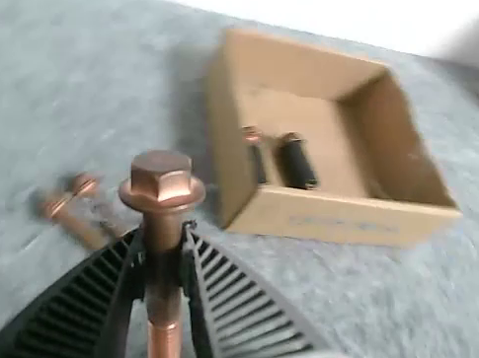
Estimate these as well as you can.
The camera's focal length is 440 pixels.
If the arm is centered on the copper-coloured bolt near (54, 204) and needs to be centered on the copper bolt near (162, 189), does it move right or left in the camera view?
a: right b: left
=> a
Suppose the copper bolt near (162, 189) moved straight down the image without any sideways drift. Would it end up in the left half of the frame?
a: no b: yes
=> b
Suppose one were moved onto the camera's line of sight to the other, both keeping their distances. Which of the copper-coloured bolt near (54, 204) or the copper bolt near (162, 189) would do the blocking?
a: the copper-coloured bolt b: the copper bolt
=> b
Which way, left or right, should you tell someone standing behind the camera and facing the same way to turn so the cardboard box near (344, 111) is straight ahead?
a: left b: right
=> b
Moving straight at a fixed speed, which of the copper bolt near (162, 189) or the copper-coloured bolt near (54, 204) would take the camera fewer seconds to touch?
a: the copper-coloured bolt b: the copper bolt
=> b
